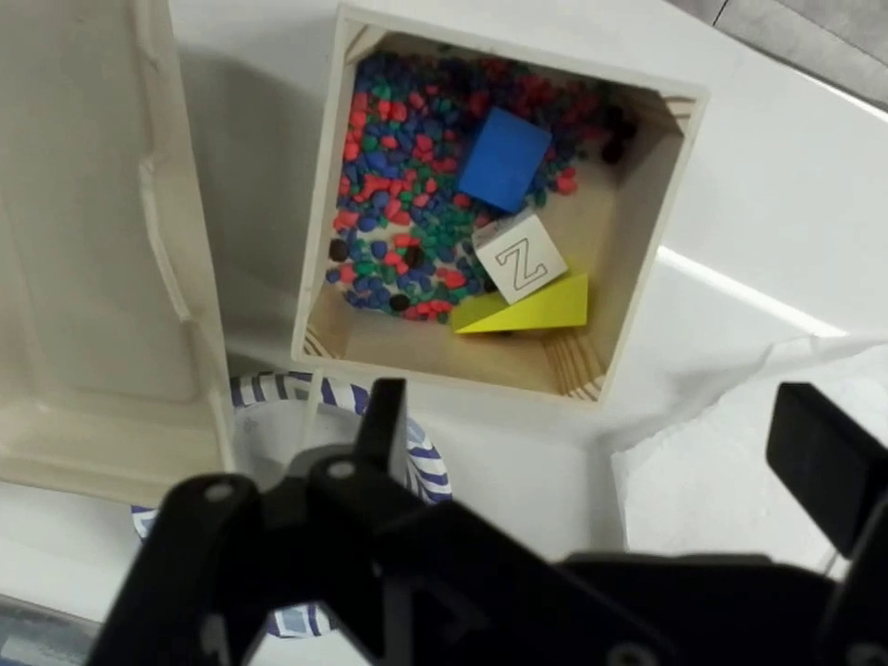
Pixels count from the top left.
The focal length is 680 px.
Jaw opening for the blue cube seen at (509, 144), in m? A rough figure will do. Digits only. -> 0.03
